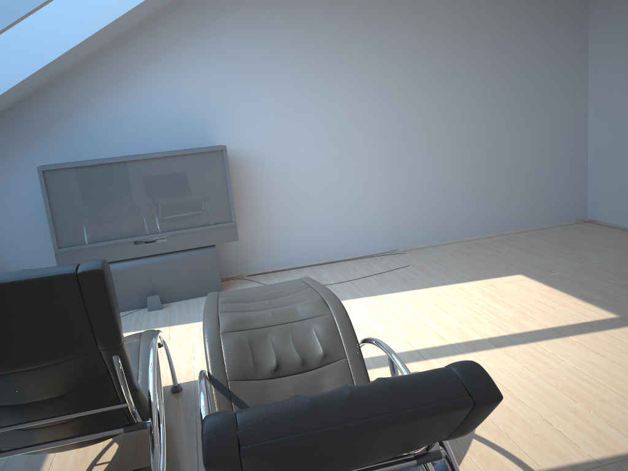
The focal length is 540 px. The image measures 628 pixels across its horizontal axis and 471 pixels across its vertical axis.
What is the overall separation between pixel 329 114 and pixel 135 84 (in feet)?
6.57

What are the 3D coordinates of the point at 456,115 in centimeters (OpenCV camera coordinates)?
(162, -137, 620)

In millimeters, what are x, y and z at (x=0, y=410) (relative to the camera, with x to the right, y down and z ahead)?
(-1146, 641, 1991)

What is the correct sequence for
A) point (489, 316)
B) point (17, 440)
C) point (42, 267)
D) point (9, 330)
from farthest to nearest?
point (42, 267)
point (489, 316)
point (17, 440)
point (9, 330)

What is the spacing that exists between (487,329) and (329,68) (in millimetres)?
3244

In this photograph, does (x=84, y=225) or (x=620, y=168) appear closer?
(x=84, y=225)

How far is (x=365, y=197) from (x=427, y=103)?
1.26 m

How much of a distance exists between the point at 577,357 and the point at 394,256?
114 inches

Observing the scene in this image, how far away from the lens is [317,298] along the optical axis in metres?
2.82

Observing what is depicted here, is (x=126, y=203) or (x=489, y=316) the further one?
(x=126, y=203)

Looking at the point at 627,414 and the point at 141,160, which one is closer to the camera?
the point at 627,414

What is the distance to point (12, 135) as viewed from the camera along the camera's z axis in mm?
5199

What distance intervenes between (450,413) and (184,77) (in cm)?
488

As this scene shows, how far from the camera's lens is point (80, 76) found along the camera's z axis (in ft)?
17.2

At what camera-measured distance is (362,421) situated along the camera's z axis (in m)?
1.28

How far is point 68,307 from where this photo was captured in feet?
5.58

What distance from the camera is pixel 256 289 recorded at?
125 inches

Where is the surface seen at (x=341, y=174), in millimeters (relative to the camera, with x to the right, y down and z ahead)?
(309, -675, 6016)

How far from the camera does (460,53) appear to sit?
6.08m

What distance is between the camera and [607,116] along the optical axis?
20.7 ft

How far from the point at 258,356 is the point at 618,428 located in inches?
70.4

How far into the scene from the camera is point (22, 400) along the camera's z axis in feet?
6.42

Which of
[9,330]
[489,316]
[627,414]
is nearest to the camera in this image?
[9,330]
